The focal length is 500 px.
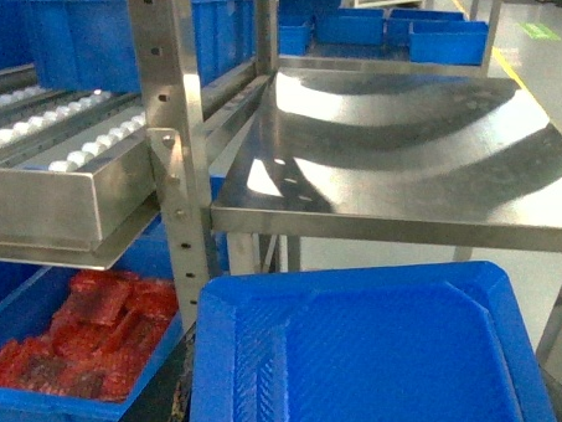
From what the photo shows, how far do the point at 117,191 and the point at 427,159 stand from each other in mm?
482

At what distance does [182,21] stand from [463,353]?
519mm

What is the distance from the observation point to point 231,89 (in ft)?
3.198

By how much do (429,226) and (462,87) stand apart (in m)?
0.576

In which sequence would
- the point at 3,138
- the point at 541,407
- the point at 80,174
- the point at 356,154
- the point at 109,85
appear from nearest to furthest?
the point at 541,407
the point at 80,174
the point at 3,138
the point at 356,154
the point at 109,85

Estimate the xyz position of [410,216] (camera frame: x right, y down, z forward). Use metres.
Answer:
(0.166, 0.007, 0.638)

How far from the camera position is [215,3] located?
0.966 metres

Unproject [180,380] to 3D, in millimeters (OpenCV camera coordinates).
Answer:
(-14, 23, 68)

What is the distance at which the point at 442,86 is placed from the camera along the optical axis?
108.4 centimetres

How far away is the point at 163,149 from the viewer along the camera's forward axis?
577 millimetres

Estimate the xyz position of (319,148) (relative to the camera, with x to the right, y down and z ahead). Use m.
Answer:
(0.064, -0.103, 0.826)

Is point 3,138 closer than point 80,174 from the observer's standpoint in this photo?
No

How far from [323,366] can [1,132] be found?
739mm

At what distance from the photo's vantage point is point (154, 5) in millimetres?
501

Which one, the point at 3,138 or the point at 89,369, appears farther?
the point at 89,369

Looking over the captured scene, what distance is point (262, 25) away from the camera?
3.658ft

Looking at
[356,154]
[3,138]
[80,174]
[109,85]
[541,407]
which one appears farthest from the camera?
[109,85]

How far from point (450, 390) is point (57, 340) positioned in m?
1.033

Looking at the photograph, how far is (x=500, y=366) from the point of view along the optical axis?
6.3 cm

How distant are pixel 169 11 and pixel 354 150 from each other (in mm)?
400

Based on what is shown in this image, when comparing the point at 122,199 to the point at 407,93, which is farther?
the point at 407,93

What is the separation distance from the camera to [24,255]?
50.1 centimetres

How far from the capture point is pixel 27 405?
730 mm
